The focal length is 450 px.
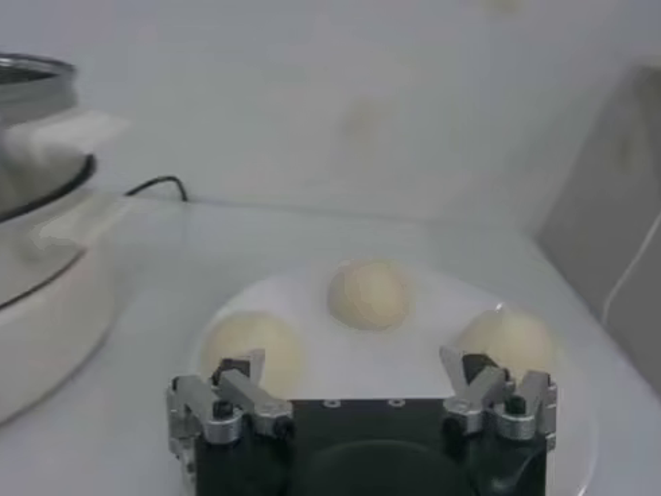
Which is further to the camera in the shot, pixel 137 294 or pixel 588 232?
pixel 588 232

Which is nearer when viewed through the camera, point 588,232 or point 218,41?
point 218,41

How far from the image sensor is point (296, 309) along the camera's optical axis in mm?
435

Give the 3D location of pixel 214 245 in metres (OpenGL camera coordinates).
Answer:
(-0.148, 0.002, -0.572)

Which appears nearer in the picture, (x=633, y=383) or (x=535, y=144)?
(x=633, y=383)

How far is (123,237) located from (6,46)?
0.967 ft

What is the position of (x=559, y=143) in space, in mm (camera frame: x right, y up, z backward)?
(314, 143, -607)

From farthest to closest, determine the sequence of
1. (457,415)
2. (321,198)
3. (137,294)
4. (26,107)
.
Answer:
1. (321,198)
2. (137,294)
3. (26,107)
4. (457,415)

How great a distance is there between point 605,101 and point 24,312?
675mm

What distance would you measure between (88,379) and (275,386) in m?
0.153

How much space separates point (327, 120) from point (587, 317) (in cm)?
39.5

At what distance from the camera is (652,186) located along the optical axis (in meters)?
0.630

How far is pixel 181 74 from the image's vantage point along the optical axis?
1.920 feet

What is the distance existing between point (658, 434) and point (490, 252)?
0.988ft

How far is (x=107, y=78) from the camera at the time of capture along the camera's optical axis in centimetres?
59.5

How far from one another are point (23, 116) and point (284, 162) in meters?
0.380

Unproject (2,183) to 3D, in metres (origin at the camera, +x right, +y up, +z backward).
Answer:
(-0.193, 0.038, -0.263)

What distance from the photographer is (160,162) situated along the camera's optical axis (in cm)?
63.7

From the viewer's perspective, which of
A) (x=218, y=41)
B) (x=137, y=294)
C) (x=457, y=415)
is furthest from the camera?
(x=218, y=41)

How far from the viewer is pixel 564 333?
0.448 meters

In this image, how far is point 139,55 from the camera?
580 millimetres

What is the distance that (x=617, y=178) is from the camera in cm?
62.5

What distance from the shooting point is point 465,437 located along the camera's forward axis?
0.147 meters
